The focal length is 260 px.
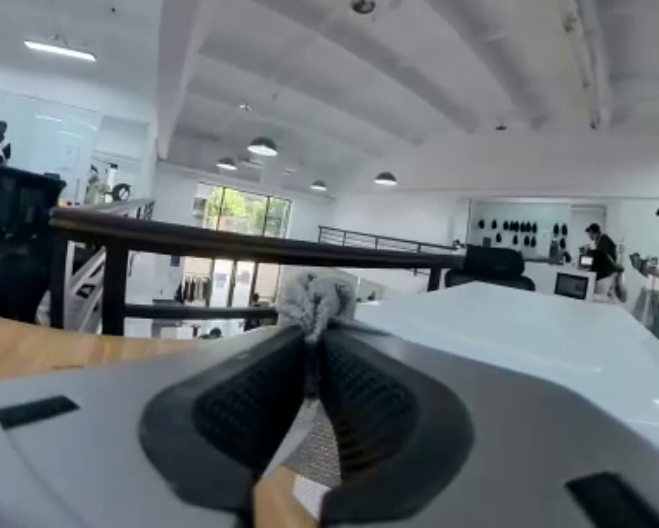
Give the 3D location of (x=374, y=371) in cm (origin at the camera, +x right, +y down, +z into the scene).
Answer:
(1.4, 3.4, 8.4)

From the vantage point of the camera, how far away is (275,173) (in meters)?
6.121

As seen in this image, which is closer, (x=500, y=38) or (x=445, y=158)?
(x=500, y=38)

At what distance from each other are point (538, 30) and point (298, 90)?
12.311ft

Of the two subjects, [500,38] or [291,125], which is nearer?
[500,38]

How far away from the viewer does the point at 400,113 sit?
447.7cm

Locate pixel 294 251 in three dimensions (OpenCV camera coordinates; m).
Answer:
(-0.113, -0.038, 0.857)

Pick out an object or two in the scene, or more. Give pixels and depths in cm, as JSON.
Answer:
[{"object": "cloth", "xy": [317, 296], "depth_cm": 11.7}]

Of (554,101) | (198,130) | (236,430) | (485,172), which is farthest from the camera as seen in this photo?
(198,130)

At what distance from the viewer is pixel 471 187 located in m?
4.932

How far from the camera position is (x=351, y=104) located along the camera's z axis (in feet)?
14.259

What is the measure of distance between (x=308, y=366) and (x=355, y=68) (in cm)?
442.1

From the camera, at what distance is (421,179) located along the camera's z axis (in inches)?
218.99

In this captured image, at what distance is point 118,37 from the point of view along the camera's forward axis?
2.241 metres

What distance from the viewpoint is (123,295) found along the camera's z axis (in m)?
0.598

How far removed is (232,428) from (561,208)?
261.00 inches

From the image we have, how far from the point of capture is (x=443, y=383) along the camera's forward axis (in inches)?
2.99

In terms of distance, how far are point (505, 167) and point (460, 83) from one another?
6.609ft
